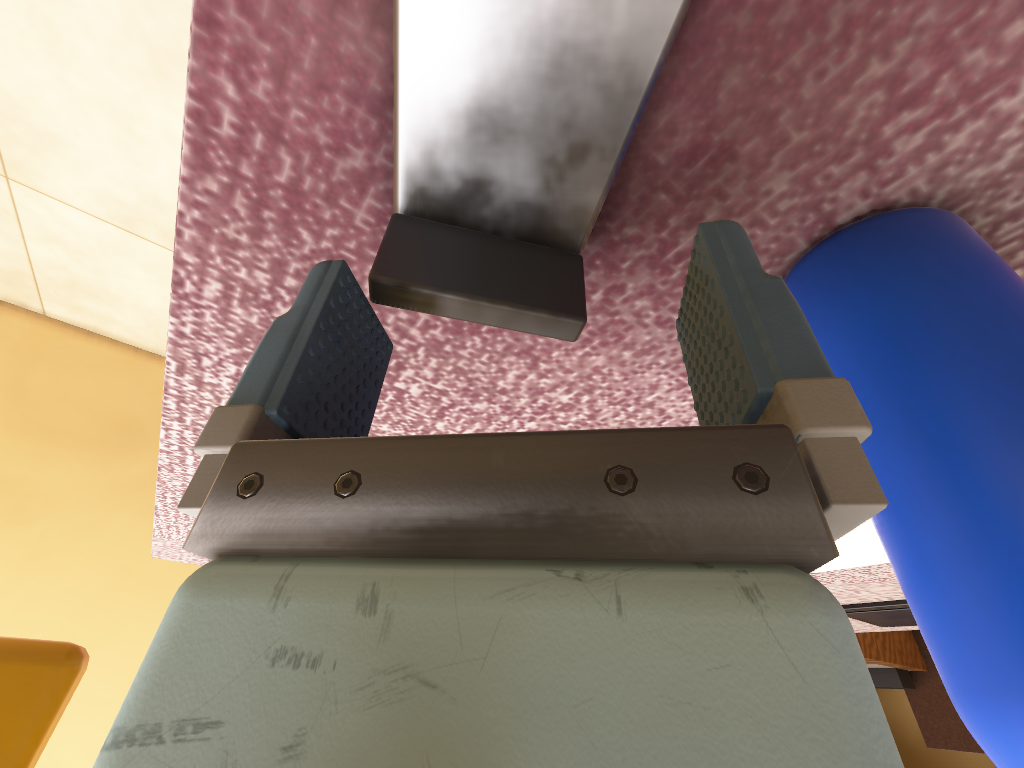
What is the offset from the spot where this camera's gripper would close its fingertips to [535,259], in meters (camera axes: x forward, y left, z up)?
(0.020, -0.006, 0.016)

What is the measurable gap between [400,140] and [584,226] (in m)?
0.065

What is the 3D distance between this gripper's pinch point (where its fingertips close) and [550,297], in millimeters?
15

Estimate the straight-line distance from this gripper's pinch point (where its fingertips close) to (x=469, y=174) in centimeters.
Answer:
4.3

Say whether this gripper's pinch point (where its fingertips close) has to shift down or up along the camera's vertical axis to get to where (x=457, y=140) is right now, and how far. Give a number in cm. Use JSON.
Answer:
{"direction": "up", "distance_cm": 4.6}

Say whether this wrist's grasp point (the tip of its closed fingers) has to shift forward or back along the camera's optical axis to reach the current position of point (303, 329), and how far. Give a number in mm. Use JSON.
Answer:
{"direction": "back", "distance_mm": 24}

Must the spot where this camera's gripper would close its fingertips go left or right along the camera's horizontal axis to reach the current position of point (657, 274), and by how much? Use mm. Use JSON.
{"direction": "right", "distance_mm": 59}

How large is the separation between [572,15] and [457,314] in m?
0.081

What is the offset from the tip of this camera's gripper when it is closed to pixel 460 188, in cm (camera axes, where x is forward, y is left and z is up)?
(1.1, 1.9, 3.7)

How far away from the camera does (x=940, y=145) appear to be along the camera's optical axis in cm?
13.2

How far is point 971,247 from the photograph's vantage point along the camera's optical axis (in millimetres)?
131

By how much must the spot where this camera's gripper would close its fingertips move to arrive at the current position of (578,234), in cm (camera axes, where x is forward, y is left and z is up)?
(2.2, -2.1, 2.6)

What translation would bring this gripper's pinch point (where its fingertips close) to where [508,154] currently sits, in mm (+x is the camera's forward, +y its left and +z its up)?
(1, 3, 43)

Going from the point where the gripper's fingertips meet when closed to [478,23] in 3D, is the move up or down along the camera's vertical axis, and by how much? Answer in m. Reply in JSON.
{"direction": "up", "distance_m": 0.061}

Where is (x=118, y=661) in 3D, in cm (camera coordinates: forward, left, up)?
(108.8, 100.7, -71.0)

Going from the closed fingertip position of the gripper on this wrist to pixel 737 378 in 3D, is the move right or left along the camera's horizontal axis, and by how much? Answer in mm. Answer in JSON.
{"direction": "right", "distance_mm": 43}

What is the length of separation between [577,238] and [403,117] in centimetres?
6.7

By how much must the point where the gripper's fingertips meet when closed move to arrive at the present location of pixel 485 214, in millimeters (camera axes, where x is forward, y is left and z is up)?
(18, 12, 31)

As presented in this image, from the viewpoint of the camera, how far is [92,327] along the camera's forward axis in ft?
4.441

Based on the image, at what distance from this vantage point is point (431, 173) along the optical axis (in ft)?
0.445
